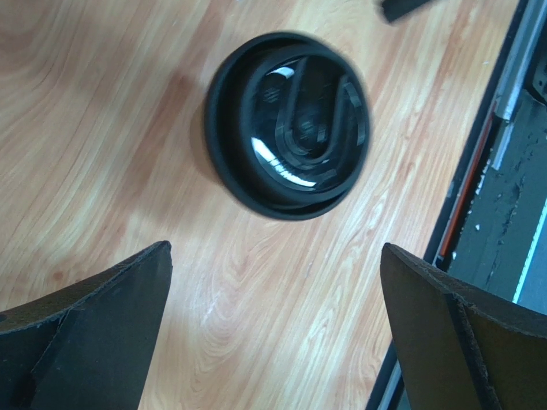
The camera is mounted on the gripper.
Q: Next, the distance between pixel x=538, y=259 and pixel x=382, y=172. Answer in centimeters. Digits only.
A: 26.8
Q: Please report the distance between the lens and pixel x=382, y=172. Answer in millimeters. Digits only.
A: 328
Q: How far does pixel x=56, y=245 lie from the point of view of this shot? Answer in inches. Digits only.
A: 8.6
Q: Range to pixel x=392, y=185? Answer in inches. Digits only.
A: 13.2
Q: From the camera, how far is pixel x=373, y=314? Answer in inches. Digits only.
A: 13.2
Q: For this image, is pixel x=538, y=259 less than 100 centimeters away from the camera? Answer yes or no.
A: yes
